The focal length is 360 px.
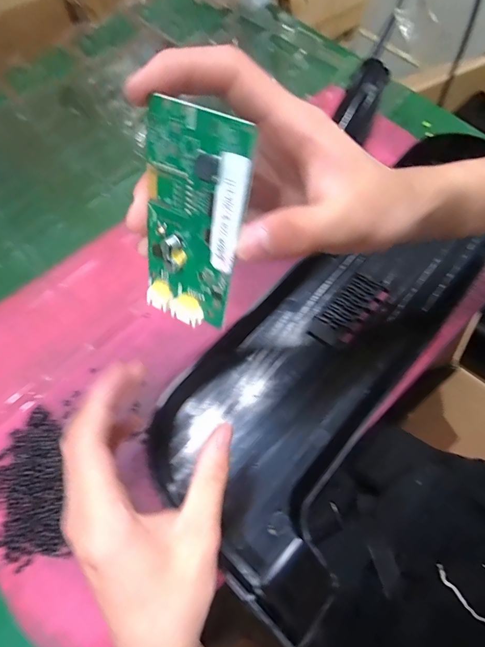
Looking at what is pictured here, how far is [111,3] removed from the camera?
117.5 centimetres

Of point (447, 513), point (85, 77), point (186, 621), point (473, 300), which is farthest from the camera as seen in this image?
point (85, 77)

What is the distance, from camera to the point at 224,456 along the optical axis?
198 mm

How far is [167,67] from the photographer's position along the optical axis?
0.440 ft

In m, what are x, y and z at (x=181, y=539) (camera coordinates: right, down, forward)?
(-0.030, 0.108, 0.178)

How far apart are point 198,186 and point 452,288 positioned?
33.1 cm

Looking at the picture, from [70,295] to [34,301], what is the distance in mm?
37

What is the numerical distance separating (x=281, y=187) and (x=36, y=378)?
0.286 m

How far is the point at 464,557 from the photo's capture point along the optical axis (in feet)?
1.256

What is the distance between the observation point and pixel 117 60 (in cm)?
54.7

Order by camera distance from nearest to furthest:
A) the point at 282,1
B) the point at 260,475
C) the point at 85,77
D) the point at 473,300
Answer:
the point at 260,475 → the point at 473,300 → the point at 85,77 → the point at 282,1

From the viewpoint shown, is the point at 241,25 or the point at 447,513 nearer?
the point at 447,513

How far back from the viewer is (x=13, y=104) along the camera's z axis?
502mm

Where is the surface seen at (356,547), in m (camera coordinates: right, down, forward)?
(0.132, 0.260, 0.414)

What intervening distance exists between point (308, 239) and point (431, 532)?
42.2cm

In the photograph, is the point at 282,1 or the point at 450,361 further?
the point at 282,1

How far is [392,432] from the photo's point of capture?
19.64 inches

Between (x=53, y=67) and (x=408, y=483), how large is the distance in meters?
0.756

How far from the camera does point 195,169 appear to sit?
141mm

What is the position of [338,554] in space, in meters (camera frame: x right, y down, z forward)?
(0.111, 0.268, 0.415)

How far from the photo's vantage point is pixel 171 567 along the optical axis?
6.77 inches

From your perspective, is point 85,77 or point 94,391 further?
point 85,77

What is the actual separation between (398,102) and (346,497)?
52.7 centimetres
